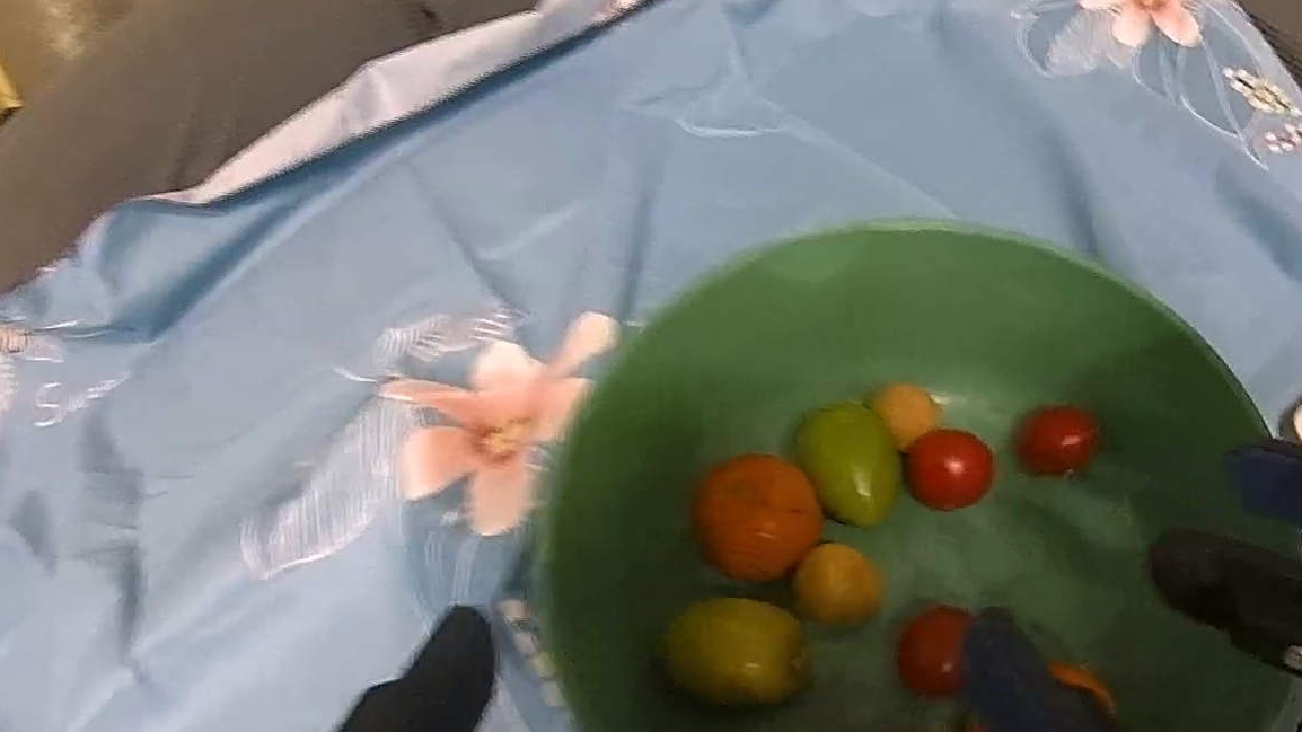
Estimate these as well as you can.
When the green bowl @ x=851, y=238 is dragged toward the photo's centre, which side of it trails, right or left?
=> Right.
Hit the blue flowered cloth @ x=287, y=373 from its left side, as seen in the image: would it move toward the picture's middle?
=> Yes.
